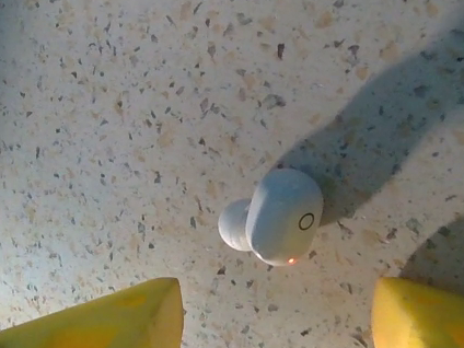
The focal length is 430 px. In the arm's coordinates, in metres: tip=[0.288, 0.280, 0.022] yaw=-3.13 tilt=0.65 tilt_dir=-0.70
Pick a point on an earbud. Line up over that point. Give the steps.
Earbud: pixel (276, 216)
Spot straight below the gripper: (301, 282)
Gap right in the image ≈ 0.001 m
Gap up in the image ≈ 0.019 m
Image right, in the arm's axes = (cos(yaw), sin(yaw)) = (cos(-3.13), sin(-3.13)) = (-1.000, -0.012)
Image up, in the arm's axes = (-sin(yaw), cos(yaw)) = (0.012, -1.000)
Move = gap right × image right + gap up × image up = 0.001 × (-1.000, -0.012) + 0.019 × (0.012, -1.000) = (-0.001, -0.019) m
New position = tip + move = (0.288, 0.280) + (-0.001, -0.019) = (0.287, 0.261) m
Distance to move = √((-0.001)² + (-0.019)²) = 0.019 m
Already lined up (within 0.02 m)? 0.019 < 0.02, so yes
